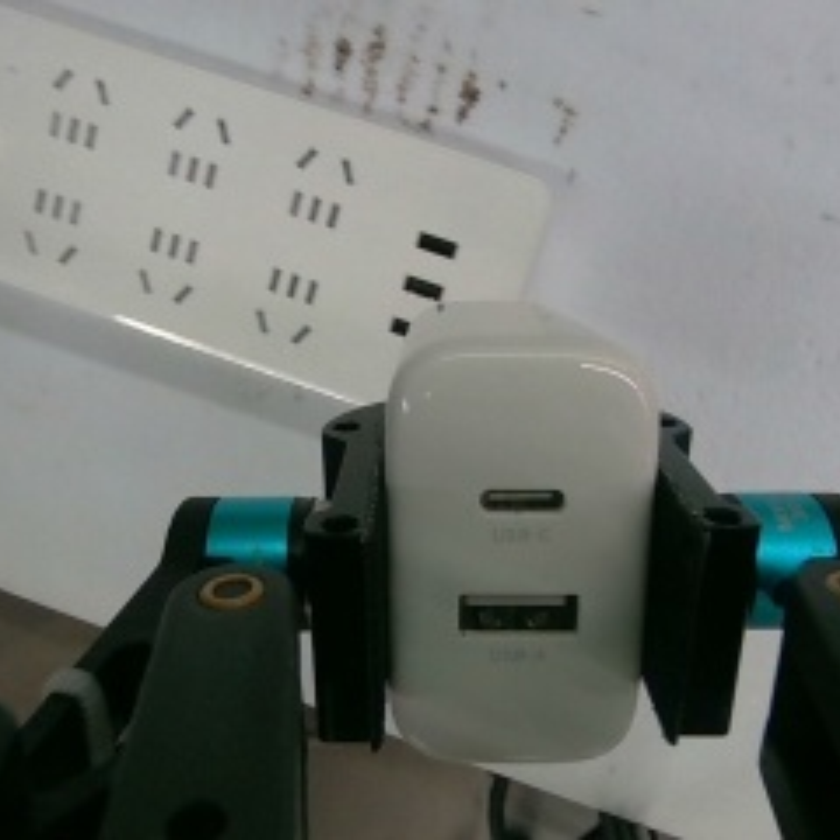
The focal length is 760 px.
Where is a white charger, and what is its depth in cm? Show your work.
Location: (523, 540)
Endpoints: (393, 532), (649, 532)
Size in the image = 649 - 393 = 256 px
Real size: about 2.9 cm
Distance from the camera = focal length * real size / size in the image = 760 * 2.9 / 256 = 8.6 cm
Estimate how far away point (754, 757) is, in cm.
28.8
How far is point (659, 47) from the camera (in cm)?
24.4
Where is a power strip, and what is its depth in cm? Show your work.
Location: (187, 211)
Endpoints: (161, 337), (240, 87)
Size in the image = sqrt((240 - 161)^2 + (337 - 87)^2) = 262 px
Real size: about 8.4 cm
Distance from the camera = focal length * real size / size in the image = 760 * 8.4 / 262 = 24.4 cm
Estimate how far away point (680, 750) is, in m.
0.291
